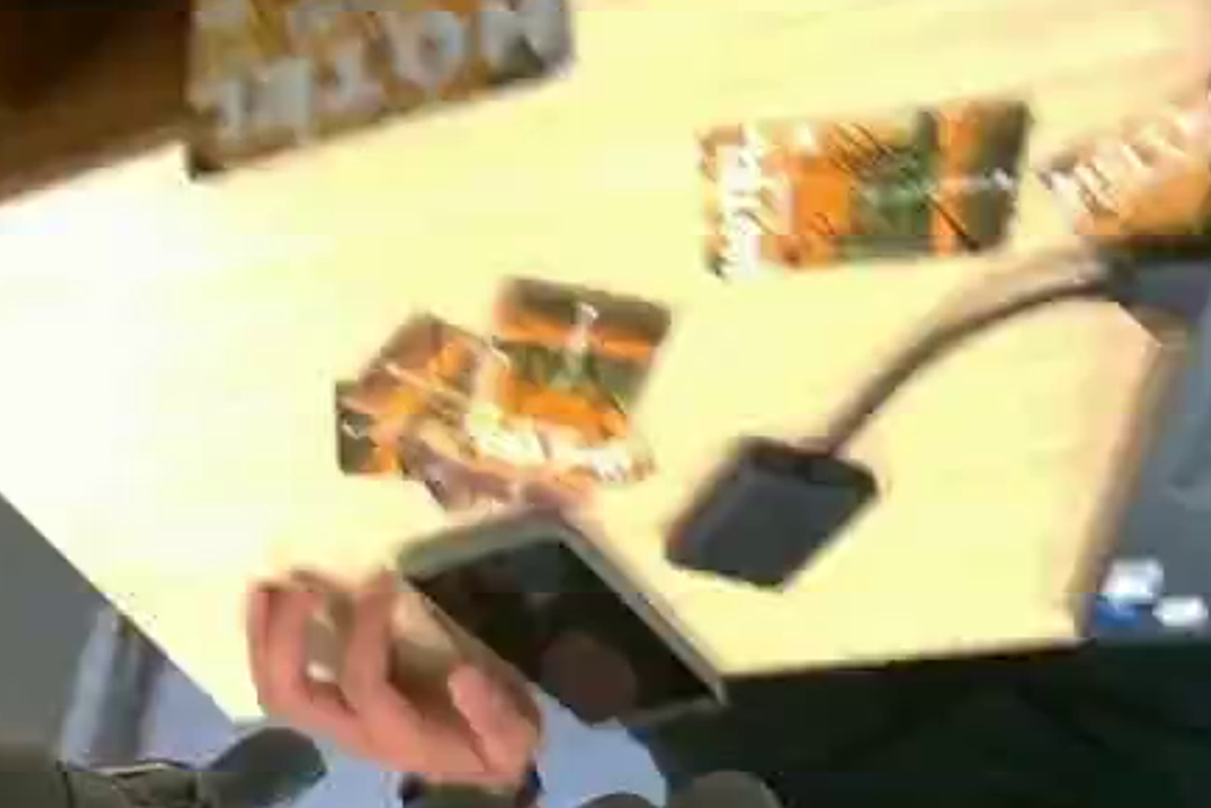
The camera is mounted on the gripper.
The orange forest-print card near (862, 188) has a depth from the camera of 40 centimetres.
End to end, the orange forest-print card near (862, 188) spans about 10 centimetres.
